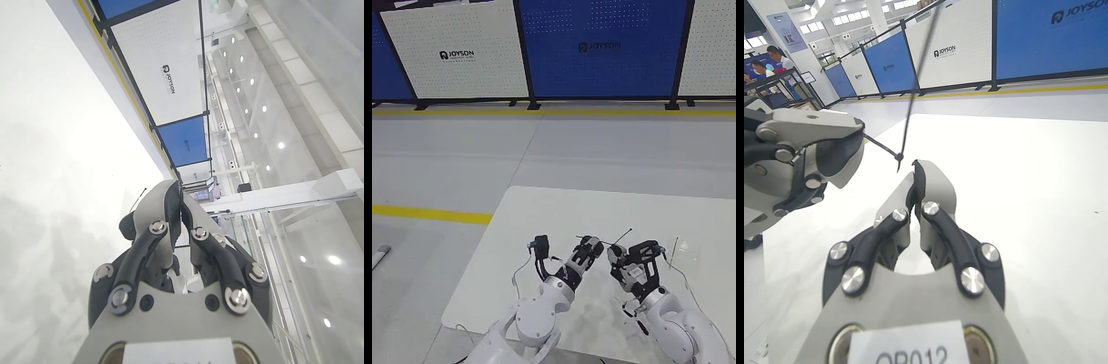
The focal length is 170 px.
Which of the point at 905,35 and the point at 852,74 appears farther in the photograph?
the point at 852,74

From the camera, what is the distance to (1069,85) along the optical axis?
154.7cm

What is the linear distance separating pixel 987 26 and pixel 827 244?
100.81 inches

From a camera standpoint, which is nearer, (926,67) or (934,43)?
(934,43)

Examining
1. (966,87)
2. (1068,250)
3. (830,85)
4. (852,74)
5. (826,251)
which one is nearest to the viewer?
(1068,250)

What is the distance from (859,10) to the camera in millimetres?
4177

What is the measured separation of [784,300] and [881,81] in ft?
13.012

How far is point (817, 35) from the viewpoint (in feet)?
13.399

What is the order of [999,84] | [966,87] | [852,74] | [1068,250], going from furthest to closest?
[852,74]
[966,87]
[999,84]
[1068,250]

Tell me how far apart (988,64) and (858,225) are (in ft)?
8.244

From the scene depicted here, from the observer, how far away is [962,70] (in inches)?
86.77

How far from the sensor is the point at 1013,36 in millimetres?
1657

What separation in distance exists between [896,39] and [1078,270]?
11.247 ft

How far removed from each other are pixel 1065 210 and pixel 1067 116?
60.87 inches

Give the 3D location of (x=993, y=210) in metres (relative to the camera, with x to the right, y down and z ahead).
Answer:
(0.100, 0.040, 0.237)

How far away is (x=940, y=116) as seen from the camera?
512 millimetres

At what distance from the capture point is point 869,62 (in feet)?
10.183

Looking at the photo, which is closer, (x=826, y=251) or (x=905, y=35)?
(x=826, y=251)

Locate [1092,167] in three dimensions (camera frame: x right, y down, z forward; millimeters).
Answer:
(246, -22, 241)

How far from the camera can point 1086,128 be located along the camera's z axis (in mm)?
298

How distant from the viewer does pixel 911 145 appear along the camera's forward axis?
42.5 centimetres

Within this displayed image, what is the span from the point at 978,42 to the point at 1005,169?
2411mm

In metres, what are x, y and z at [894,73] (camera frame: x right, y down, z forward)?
(-0.633, -2.187, 2.921)
